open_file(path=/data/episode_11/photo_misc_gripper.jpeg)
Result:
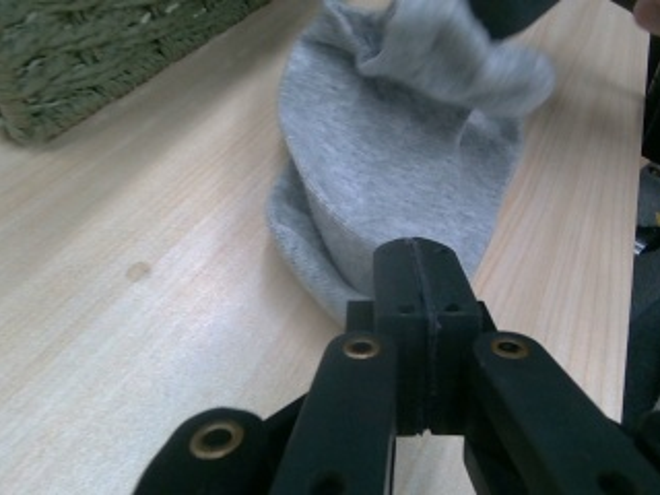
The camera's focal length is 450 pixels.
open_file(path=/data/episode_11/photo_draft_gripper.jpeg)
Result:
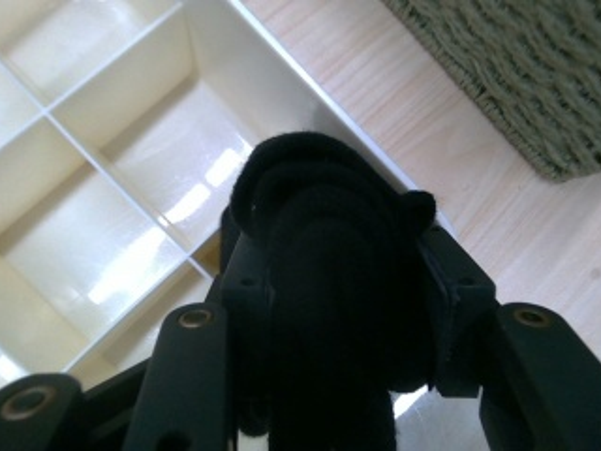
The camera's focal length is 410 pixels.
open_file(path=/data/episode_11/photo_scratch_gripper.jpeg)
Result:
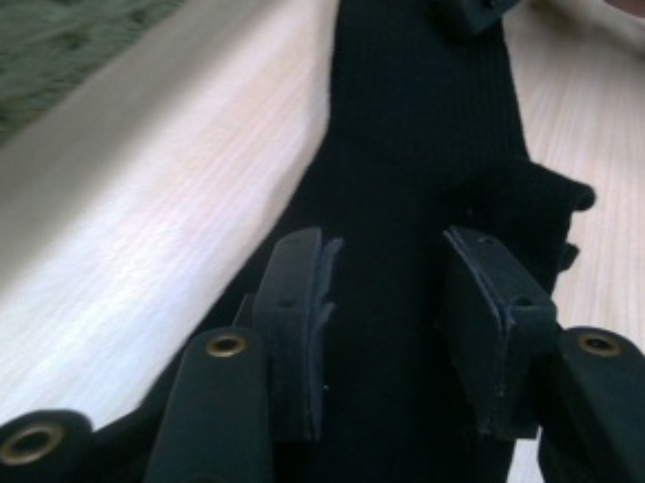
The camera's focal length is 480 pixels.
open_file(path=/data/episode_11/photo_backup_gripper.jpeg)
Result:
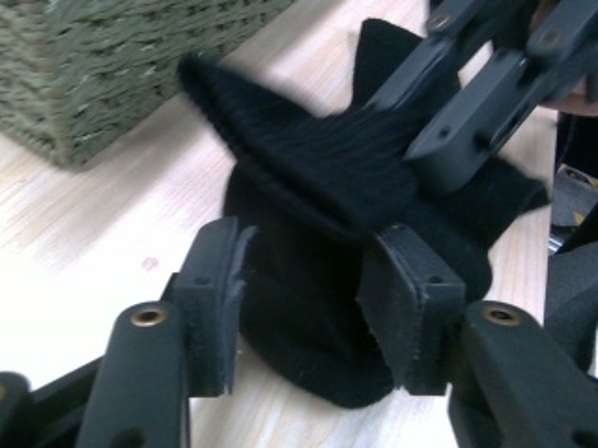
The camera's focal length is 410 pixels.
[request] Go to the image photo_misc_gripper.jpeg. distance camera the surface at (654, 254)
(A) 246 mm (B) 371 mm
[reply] A
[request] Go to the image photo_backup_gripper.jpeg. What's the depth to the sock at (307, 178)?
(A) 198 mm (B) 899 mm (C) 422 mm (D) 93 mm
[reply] D
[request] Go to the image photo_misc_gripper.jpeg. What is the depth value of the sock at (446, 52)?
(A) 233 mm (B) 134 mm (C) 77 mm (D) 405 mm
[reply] B
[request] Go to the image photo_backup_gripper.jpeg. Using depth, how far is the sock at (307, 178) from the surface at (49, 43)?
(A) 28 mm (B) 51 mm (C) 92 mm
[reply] C
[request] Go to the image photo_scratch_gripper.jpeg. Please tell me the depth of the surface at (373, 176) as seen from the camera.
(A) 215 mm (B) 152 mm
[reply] B
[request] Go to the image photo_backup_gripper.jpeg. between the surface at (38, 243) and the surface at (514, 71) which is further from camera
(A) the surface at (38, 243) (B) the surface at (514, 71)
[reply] A
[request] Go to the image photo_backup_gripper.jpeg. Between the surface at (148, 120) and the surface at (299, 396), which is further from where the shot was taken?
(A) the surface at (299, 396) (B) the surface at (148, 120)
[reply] B
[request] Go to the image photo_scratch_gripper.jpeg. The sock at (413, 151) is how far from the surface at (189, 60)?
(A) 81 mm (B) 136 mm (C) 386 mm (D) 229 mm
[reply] A
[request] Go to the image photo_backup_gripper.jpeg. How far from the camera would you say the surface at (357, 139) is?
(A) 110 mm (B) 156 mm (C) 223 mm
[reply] A
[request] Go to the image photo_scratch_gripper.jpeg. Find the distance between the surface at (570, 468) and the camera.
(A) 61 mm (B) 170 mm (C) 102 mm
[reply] A
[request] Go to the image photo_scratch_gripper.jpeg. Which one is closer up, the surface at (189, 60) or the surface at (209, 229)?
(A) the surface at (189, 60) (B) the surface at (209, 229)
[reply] B
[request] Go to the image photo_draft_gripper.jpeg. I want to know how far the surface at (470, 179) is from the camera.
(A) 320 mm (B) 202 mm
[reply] B
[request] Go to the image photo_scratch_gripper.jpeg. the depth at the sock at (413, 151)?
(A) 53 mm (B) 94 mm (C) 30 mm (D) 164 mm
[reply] D
